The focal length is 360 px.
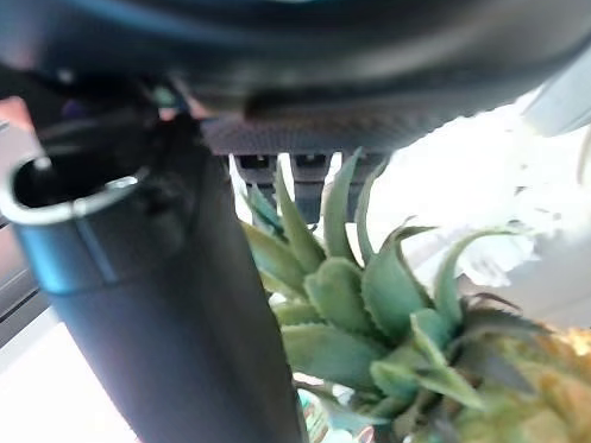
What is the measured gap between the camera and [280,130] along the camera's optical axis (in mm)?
69

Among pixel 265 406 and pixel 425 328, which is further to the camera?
pixel 425 328

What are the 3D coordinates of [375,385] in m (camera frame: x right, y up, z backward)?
(0.028, -0.057, -0.122)

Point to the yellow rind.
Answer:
[526, 430]

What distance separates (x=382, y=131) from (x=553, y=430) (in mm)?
122

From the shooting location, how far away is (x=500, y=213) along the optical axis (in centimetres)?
46.1

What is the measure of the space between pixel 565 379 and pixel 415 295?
60 millimetres

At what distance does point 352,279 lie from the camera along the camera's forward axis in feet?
0.412

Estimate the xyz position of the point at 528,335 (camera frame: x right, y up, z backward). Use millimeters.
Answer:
(84, -42, -133)

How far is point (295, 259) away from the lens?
0.128 m

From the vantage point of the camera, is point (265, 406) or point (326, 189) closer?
point (265, 406)

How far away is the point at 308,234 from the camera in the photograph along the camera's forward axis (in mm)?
130

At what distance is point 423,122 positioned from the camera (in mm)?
67

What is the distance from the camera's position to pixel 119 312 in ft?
0.176

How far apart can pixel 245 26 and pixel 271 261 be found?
0.088 meters

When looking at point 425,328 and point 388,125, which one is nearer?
point 388,125

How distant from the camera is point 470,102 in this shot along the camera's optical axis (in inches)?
2.38

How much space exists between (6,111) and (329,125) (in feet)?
0.167
